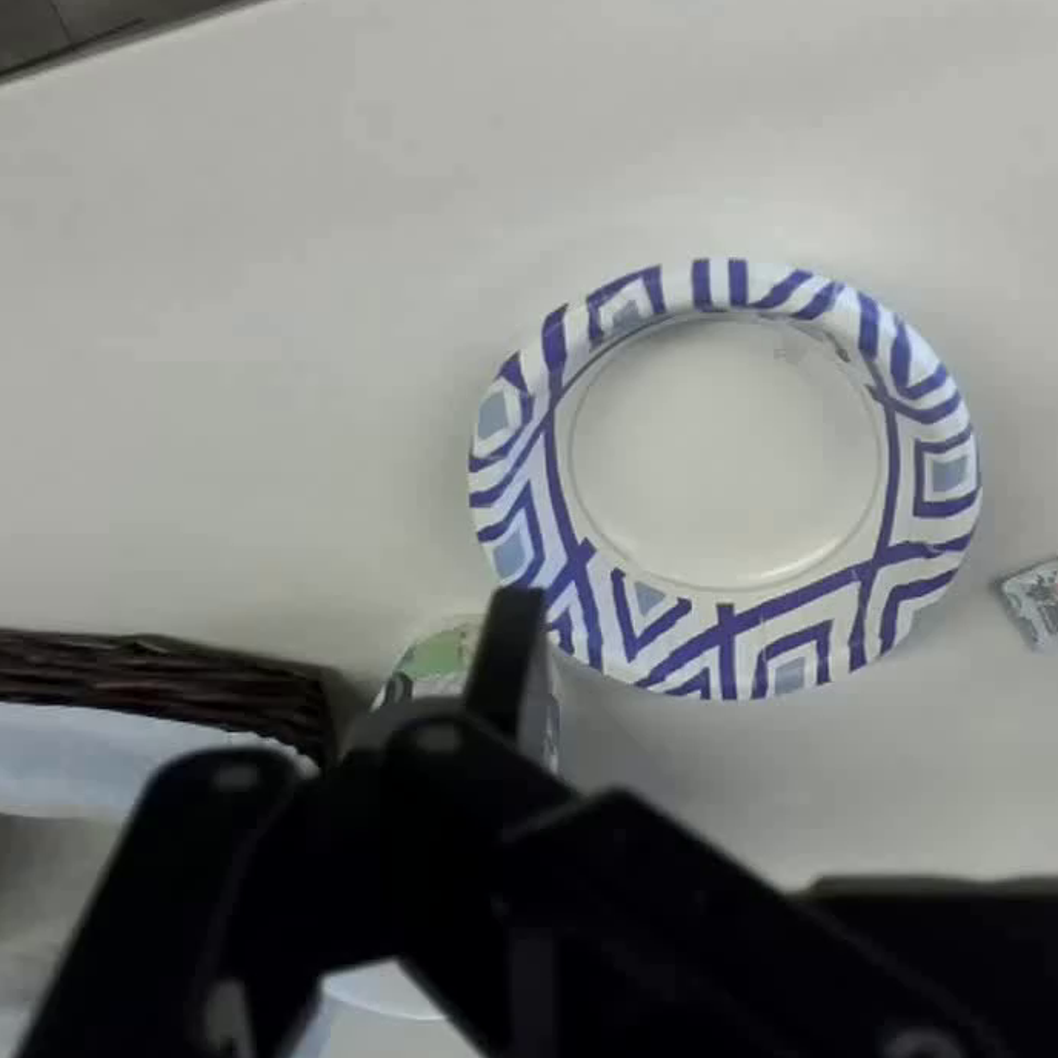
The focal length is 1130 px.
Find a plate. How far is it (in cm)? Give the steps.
Pixel: (725, 462)
Opposite edges: (468, 479), (980, 479)
Apparent size = 980 - 468 = 512 px
Physical size ≈ 14.7 cm
Distance from the camera = focal length * physical size / apparent size = 1130 * 14.7 / 512 = 32.4 cm
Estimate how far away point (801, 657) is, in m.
0.361
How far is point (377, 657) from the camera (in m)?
0.419
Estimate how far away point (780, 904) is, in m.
0.085
